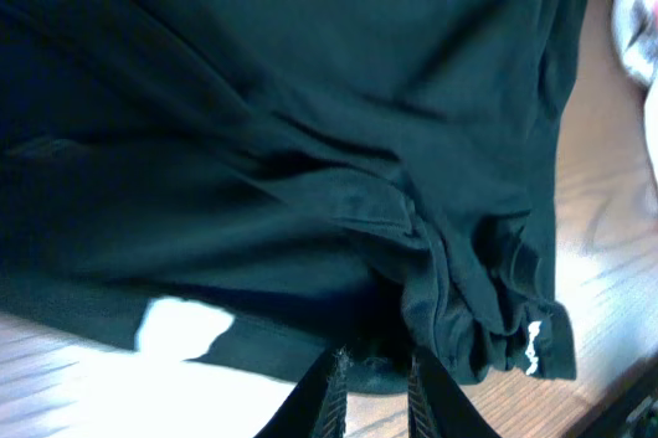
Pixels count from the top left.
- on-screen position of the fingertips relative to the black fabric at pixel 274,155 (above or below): below
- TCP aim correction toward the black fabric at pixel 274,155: 4.3 cm to the left, then 2.0 cm up
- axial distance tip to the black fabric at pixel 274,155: 10.7 cm
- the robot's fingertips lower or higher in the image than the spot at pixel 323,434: higher
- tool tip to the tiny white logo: 22.5 cm
